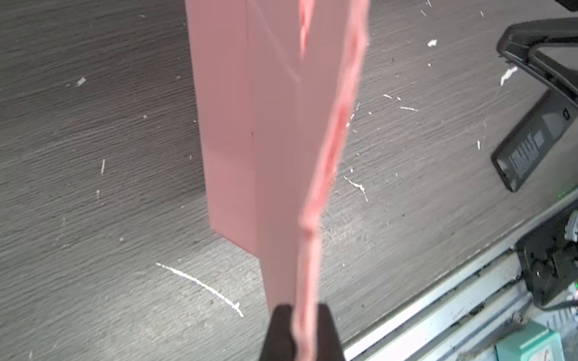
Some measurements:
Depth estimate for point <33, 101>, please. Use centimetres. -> About 25.0 cm from the camera.
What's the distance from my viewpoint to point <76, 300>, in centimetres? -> That's 27.2 cm.
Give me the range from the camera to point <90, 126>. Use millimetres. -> Maybe 264 mm.
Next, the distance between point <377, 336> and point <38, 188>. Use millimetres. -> About 294 mm, straight-line.
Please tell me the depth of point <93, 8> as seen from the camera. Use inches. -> Depth: 10.1 in.
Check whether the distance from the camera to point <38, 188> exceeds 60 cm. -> no
